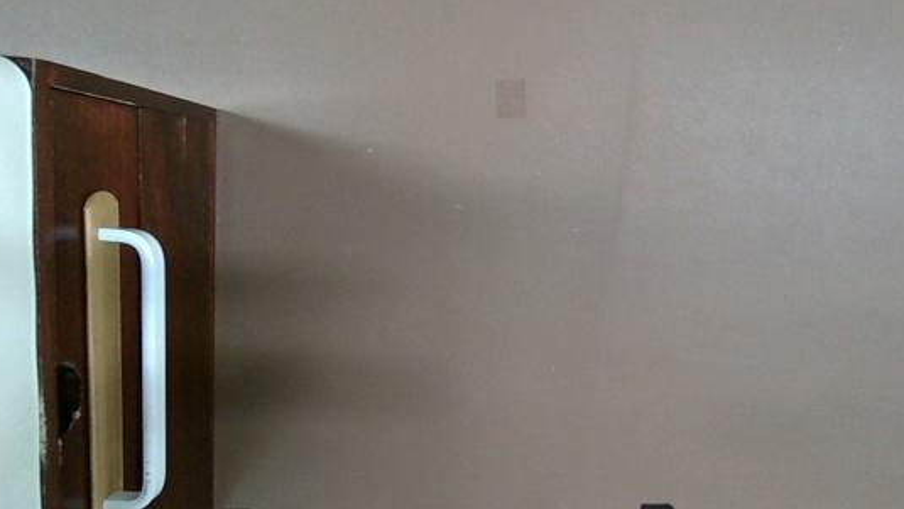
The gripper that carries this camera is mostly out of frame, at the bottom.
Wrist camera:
I need to move sideways to line up with the smooth white bar handle, and the move is 0.18 m left.
The up/down move of the end effector in its own frame that lines it up with the smooth white bar handle is 0.03 m up.
In this image, the depth of the smooth white bar handle is roughly 0.37 m.
